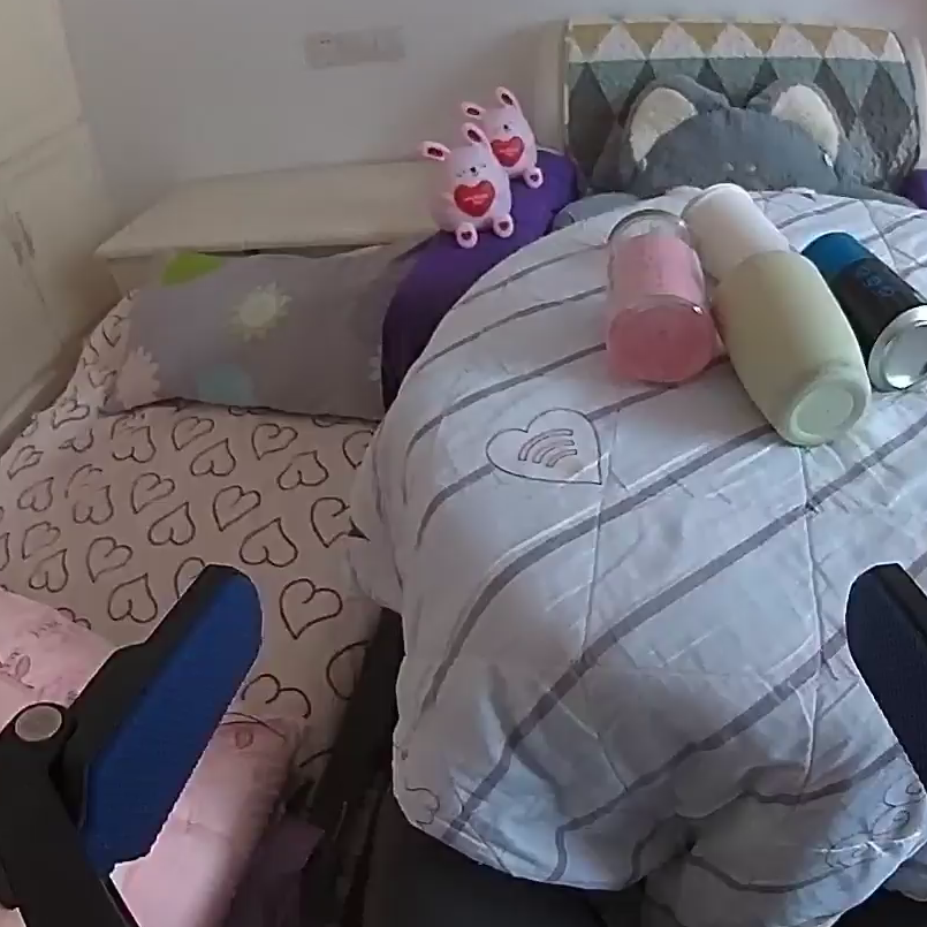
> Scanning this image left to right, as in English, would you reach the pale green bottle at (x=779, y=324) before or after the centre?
After
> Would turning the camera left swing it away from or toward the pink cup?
Away from
